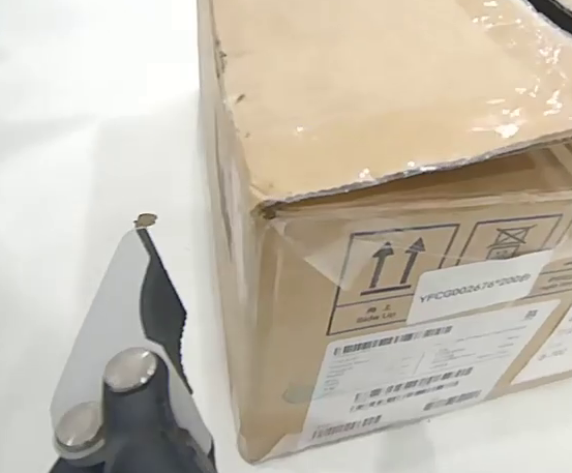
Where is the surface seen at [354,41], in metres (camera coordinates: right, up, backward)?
(0.020, 0.060, -0.156)

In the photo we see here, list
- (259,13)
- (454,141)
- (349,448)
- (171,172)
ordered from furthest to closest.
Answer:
1. (171,172)
2. (349,448)
3. (259,13)
4. (454,141)

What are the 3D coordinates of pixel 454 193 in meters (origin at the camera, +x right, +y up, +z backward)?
(0.046, 0.010, -0.138)

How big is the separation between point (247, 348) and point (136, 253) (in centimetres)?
8.1

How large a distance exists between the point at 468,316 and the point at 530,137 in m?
0.087

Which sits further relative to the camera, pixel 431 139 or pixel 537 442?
pixel 537 442

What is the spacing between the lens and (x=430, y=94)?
0.441 ft

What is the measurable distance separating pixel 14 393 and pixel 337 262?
0.191m

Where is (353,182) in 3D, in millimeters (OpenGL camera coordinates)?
(16, 12, -125)

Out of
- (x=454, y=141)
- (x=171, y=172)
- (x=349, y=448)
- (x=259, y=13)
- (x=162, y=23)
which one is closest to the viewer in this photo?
(x=454, y=141)

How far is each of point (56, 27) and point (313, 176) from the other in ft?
1.477

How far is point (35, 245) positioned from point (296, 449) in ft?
0.618

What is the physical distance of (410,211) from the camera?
5.35 inches

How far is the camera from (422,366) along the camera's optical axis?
0.214 metres

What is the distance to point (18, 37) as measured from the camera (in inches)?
18.62

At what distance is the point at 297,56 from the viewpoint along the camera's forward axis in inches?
6.11

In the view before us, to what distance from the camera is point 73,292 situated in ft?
1.015

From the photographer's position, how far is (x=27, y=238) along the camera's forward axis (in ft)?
1.088

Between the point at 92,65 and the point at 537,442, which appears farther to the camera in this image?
the point at 92,65

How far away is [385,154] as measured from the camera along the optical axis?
4.97 inches

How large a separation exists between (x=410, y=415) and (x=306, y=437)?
5.2 centimetres

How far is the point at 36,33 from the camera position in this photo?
1.569 ft

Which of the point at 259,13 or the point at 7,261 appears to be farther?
the point at 7,261
